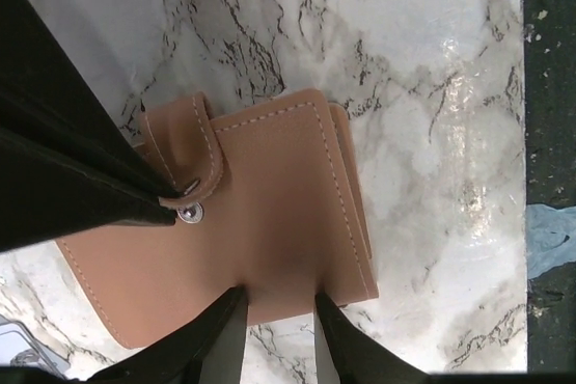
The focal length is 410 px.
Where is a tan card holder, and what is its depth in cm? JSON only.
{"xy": [269, 203], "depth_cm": 13.0}
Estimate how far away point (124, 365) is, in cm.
8.1
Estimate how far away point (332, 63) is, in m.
0.123
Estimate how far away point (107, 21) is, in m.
0.122
